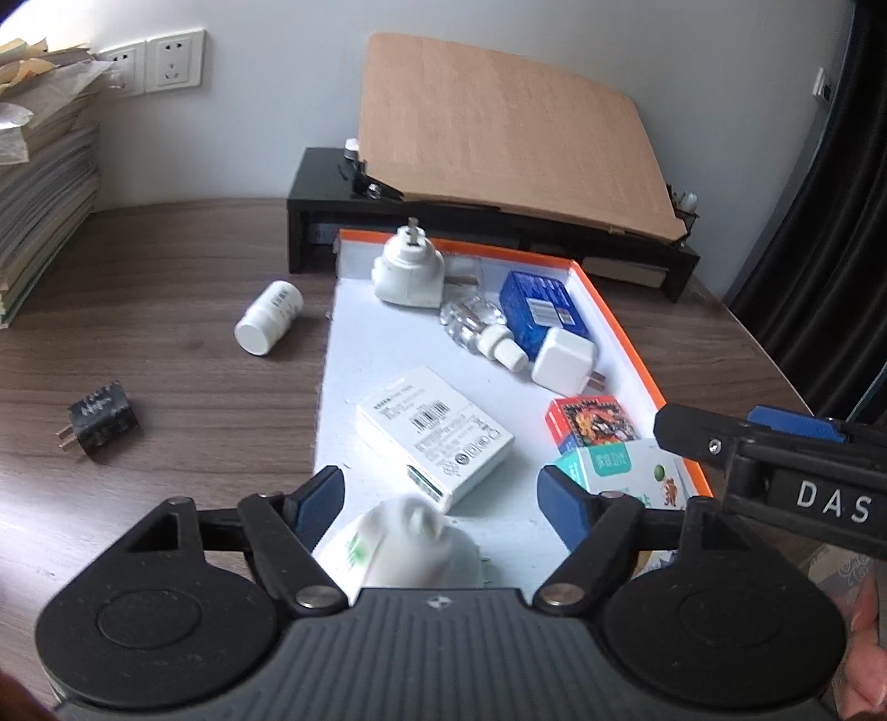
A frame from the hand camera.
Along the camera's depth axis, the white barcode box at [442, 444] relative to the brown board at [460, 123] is closer.
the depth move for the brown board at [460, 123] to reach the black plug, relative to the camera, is closer
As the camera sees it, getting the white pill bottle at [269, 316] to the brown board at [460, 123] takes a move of 14.0cm right, 21.9cm up and 9.6cm forward.
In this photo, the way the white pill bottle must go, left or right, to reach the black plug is left.
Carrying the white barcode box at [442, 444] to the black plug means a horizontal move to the left in the frame.
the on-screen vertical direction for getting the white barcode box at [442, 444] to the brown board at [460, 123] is up
